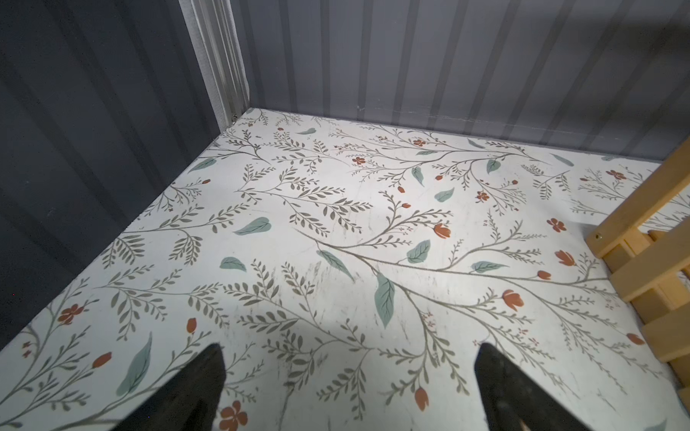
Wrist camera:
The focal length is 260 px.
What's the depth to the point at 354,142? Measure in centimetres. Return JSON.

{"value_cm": 33.5}

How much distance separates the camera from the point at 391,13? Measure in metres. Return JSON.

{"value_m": 0.317}

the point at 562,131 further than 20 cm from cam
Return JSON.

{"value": true}

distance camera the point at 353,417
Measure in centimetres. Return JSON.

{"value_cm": 14.6}

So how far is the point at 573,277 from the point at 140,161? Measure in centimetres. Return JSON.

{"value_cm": 44.4}

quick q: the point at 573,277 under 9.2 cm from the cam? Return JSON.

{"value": false}

